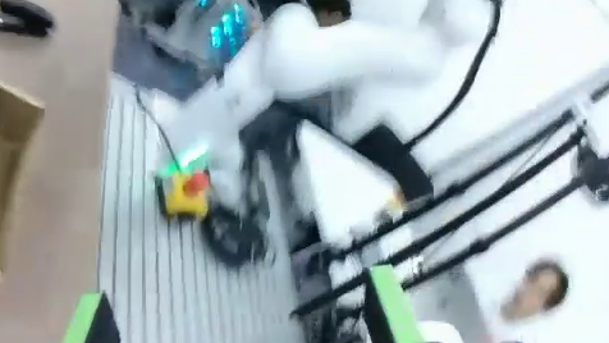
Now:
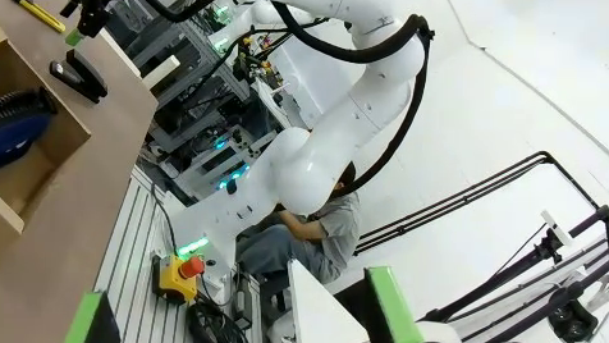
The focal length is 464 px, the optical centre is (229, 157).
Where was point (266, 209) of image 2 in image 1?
[262, 101]
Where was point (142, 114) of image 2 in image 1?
[105, 27]
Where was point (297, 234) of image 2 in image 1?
hidden
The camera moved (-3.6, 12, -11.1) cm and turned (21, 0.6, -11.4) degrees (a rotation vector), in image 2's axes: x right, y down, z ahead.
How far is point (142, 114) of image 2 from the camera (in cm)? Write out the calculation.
Match in image 1: (105, 27)
Lens distortion: too large to triangulate
Depth by eye ≈ 100.4 cm
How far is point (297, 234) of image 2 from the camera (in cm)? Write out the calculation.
Match in image 1: hidden, so can't triangulate
Depth by eye ≈ 239.7 cm
